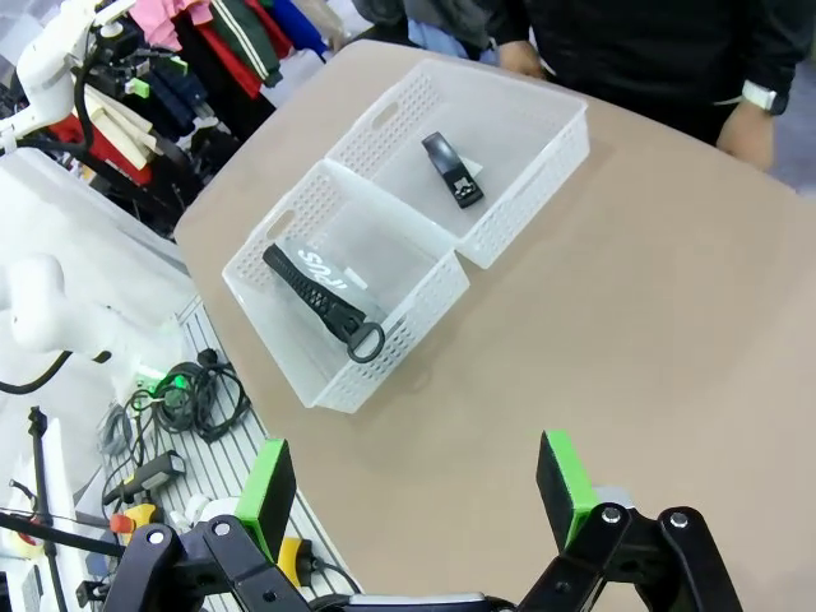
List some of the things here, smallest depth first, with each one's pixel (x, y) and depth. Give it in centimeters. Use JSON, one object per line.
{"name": "white smartwatch", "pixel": [775, 103], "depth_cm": 38.4}
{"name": "black rubber strap", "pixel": [342, 319], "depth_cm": 45.0}
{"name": "white plastic basket", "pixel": [527, 139], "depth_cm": 54.5}
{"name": "white plastic basket", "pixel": [407, 263], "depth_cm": 55.1}
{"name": "black cable bundle", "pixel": [184, 399], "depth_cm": 83.3}
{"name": "red garment", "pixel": [247, 79], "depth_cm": 160.7}
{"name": "red garment", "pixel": [282, 45], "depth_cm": 164.3}

